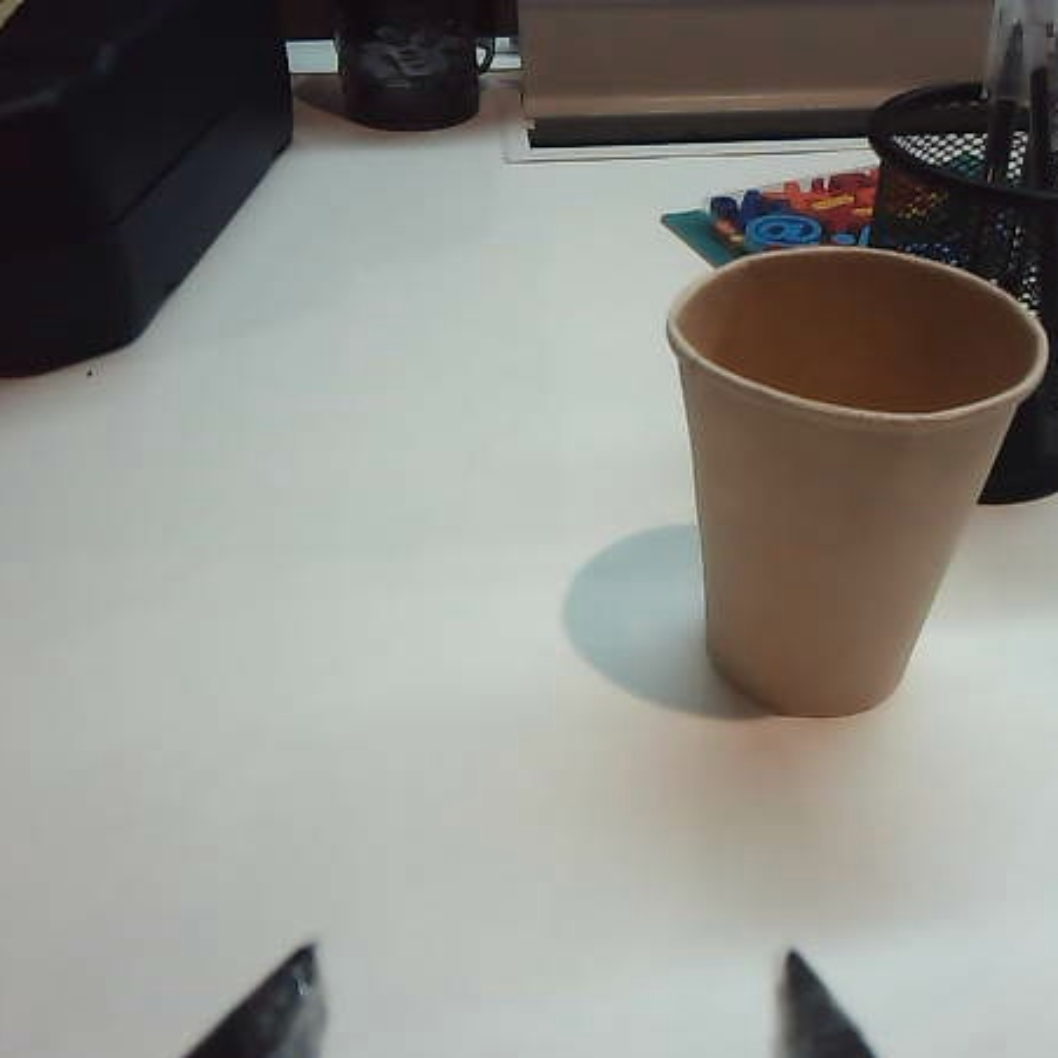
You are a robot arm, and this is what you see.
**Question:** Looking at the picture, what's the actual width of the beige paper cup? Roughly is fine. Spell it out.
**Answer:** six centimetres

**Question:** I need to know which of the beige paper cup and the black mug is farther from the camera.
**Answer:** the black mug

**Question:** The beige paper cup: how long? Roughly is fine. Spell it out.
**Answer:** eleven centimetres

**Question:** Give the 3D distance separating the black mug @ <409, 52> and the beige paper cup @ <857, 381>. Roughly is fine. Spell it out.
**Answer:** forty centimetres

